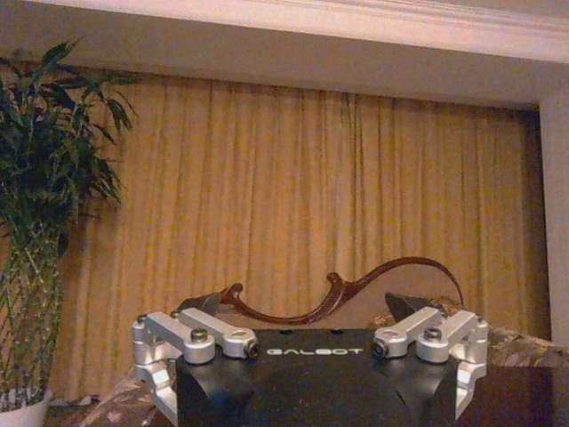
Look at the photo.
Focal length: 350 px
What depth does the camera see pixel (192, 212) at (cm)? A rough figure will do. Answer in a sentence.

Seen from the camera, pixel (192, 212) lies at a depth of 249 cm.

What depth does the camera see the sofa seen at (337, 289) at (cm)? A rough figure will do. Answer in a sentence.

Seen from the camera, the sofa seen at (337, 289) lies at a depth of 204 cm.

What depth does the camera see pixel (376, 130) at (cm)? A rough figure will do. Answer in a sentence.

Seen from the camera, pixel (376, 130) lies at a depth of 276 cm.

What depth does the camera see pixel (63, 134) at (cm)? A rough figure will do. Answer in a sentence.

Seen from the camera, pixel (63, 134) lies at a depth of 175 cm.

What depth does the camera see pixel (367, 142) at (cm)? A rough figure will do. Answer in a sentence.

Seen from the camera, pixel (367, 142) lies at a depth of 274 cm.

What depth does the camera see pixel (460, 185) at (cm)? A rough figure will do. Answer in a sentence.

Seen from the camera, pixel (460, 185) lies at a depth of 280 cm.

